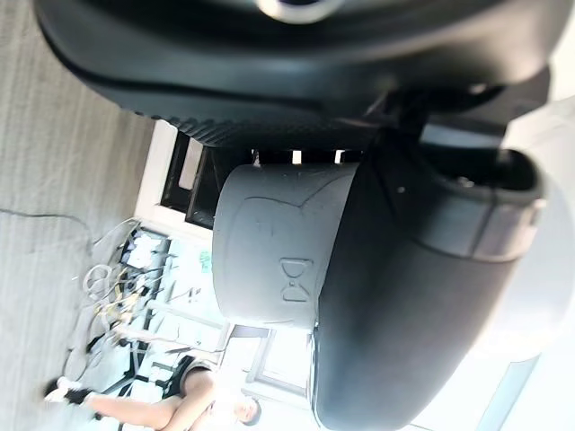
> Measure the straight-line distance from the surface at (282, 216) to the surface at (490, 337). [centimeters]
roughly 7.1 cm
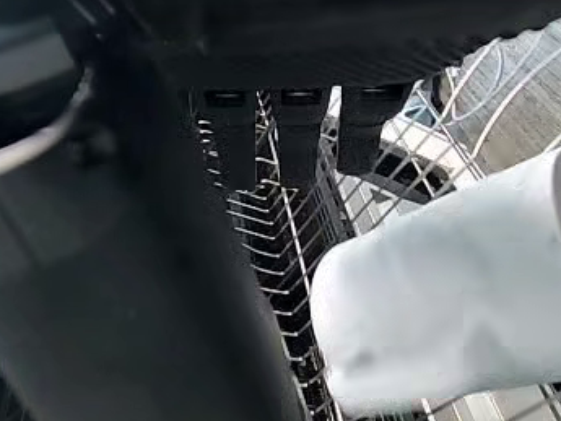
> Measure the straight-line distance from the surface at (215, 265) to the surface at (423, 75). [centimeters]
roughly 4.7 cm
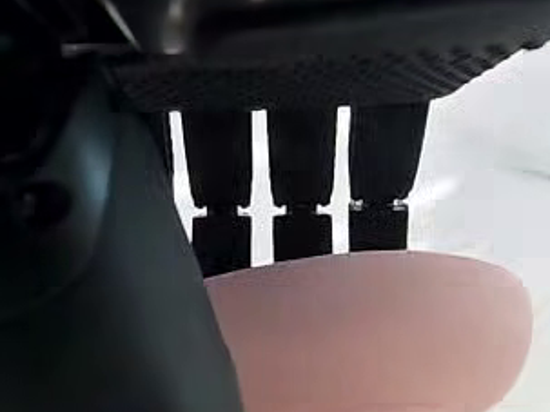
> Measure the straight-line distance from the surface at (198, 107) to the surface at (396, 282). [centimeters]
roughly 4.4 cm
